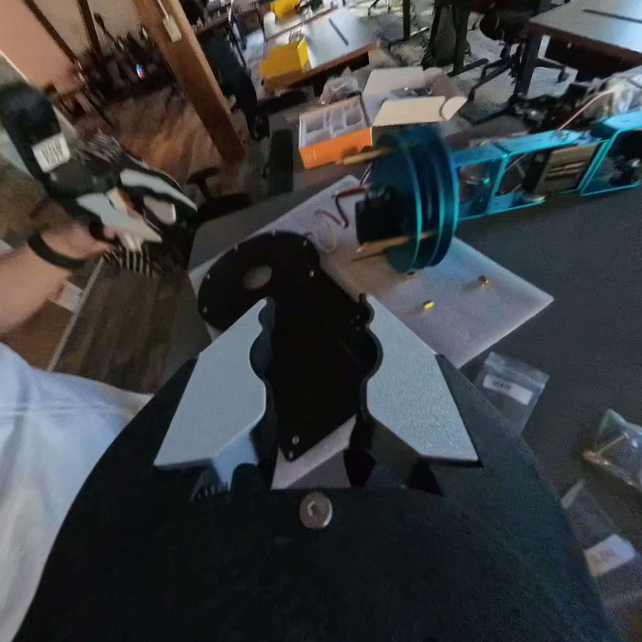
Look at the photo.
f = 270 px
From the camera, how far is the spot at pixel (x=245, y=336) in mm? 102
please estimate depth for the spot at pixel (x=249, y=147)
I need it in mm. 3185
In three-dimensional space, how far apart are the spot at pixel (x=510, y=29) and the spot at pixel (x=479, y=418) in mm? 2890
